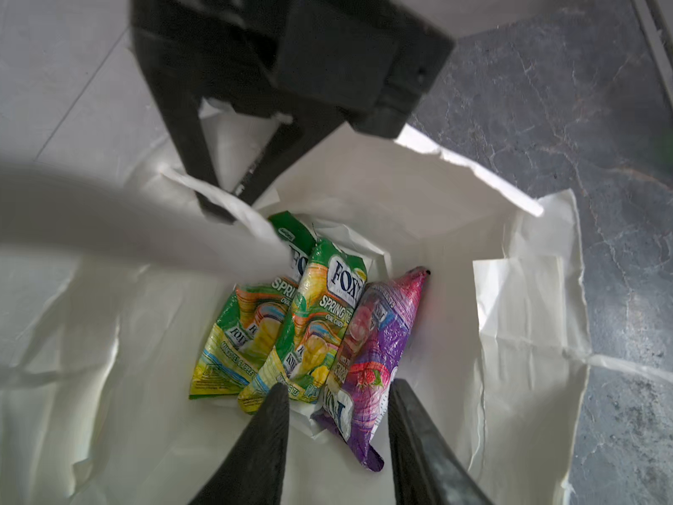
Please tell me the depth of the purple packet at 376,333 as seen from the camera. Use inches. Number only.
7.6
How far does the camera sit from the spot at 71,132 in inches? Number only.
16.6
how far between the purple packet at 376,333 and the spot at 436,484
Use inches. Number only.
5.2
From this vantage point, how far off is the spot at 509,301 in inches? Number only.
5.4
